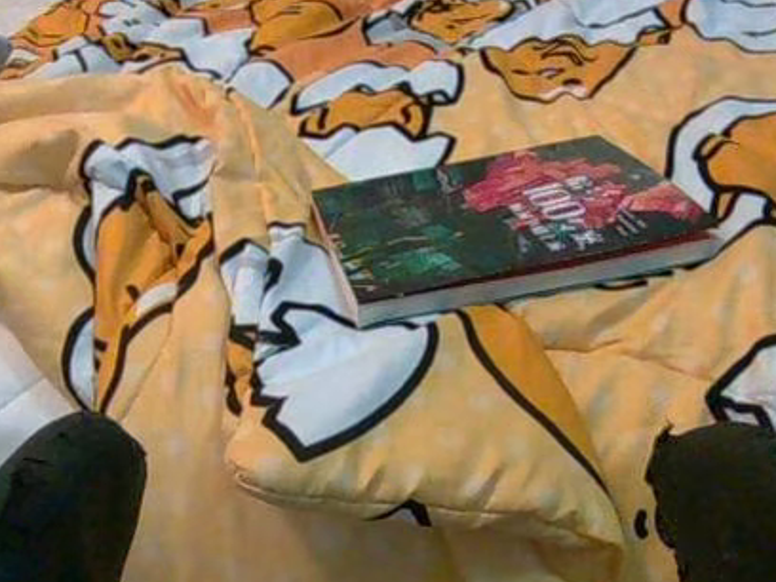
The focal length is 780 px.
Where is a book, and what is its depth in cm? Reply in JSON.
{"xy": [563, 215], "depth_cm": 42.4}
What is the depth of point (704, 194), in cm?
43.1
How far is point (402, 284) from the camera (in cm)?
38.4
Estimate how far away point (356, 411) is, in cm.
31.8
